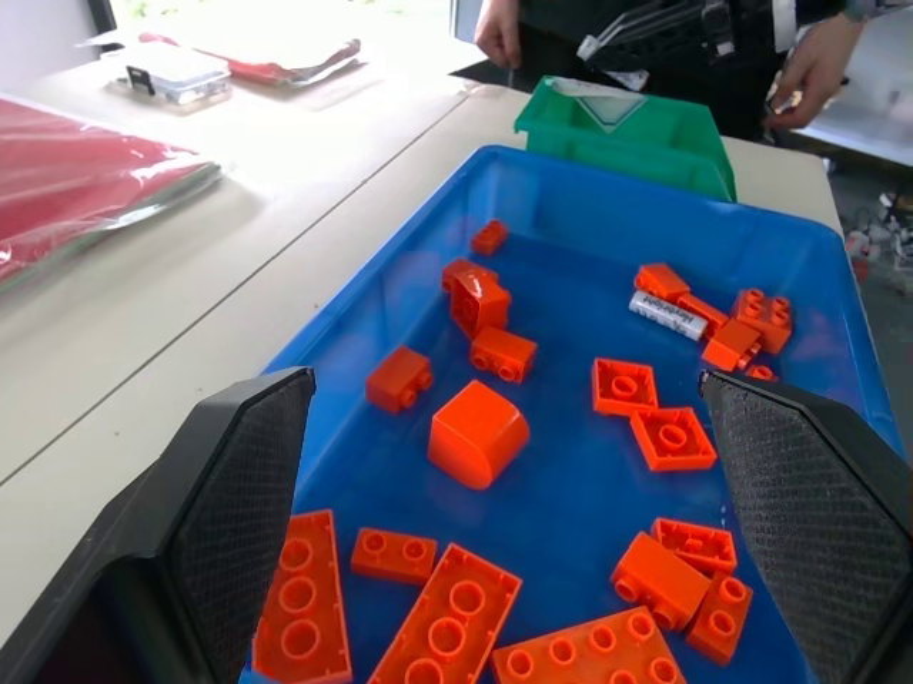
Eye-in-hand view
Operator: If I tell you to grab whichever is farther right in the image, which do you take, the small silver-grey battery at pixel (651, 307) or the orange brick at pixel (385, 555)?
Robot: the small silver-grey battery
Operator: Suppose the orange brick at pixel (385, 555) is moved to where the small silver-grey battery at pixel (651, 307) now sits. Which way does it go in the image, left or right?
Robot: right
